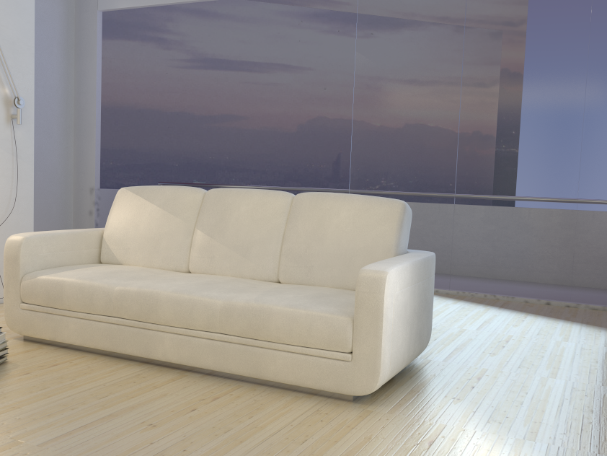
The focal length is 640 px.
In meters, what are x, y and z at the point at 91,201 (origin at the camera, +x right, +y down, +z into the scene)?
(-2.41, -0.30, 7.34)

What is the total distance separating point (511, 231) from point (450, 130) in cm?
102

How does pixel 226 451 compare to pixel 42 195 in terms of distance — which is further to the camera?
pixel 42 195

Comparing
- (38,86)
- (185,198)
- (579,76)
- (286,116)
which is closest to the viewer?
(185,198)

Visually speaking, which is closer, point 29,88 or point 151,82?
point 29,88

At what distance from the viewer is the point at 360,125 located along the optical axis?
591 cm

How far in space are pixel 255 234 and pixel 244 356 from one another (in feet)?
2.69

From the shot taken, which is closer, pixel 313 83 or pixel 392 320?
pixel 392 320

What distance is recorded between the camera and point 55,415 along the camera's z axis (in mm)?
2371

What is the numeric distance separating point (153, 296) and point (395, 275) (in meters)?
1.16

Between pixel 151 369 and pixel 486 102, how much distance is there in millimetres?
3721

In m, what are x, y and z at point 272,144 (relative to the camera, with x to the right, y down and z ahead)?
(-0.54, -1.45, 11.19)

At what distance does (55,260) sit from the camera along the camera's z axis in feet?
11.9

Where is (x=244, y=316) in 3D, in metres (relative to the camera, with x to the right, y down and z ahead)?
(-0.26, 0.39, 2.81)

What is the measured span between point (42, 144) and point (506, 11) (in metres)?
4.92

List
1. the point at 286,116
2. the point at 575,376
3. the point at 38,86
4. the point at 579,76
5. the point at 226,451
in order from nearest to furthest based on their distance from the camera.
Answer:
the point at 226,451 < the point at 575,376 < the point at 579,76 < the point at 38,86 < the point at 286,116

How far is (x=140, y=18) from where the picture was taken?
34.5 ft

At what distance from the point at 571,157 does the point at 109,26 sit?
7.95 meters

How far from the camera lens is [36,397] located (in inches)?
101

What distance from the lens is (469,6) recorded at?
5438mm

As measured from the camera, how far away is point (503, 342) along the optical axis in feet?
12.5

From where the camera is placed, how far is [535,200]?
526 cm

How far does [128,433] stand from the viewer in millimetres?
2229
